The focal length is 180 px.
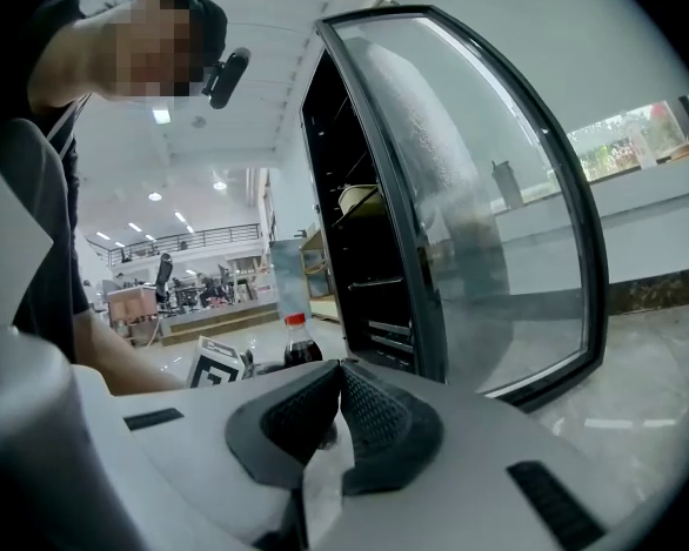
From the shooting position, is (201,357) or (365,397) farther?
(201,357)

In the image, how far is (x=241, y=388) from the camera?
0.232 feet

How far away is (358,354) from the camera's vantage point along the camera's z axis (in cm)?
55.2

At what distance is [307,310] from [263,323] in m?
0.70

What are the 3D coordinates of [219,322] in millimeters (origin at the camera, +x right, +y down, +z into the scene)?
(-1606, 617, 1973)

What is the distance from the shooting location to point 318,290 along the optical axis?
1773mm

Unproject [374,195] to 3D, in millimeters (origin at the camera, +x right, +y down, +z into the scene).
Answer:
(76, -202, 422)

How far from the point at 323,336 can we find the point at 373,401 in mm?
1068

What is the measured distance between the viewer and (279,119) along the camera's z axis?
212.8 cm

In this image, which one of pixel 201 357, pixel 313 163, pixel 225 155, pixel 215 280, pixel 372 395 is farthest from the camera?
pixel 215 280

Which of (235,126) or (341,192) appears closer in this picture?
(341,192)

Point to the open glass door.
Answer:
(483, 202)

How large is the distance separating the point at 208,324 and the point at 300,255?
155.7 centimetres

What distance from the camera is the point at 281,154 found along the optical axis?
2.65m

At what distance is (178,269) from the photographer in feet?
14.96

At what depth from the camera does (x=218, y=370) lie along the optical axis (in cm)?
17.4

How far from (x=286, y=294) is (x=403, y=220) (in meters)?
1.60

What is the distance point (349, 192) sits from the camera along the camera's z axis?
42.7 cm
